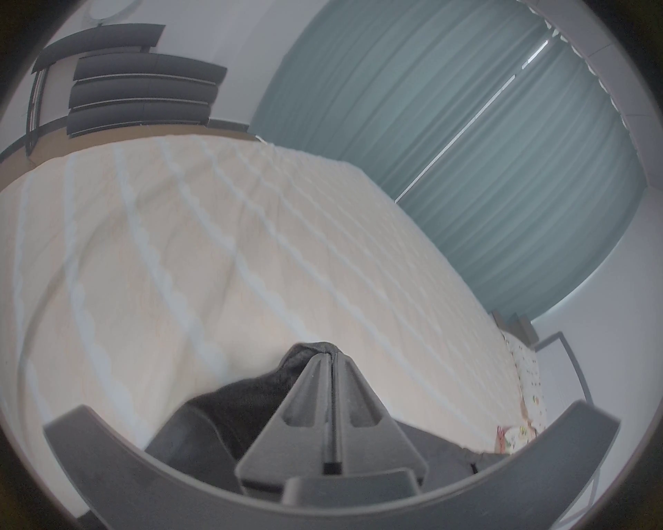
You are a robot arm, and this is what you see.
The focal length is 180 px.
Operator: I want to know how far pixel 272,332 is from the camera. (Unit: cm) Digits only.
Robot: 16
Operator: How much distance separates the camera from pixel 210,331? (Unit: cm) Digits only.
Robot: 12
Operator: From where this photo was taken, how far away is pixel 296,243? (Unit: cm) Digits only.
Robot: 25
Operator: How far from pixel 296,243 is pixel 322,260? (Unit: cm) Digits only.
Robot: 5
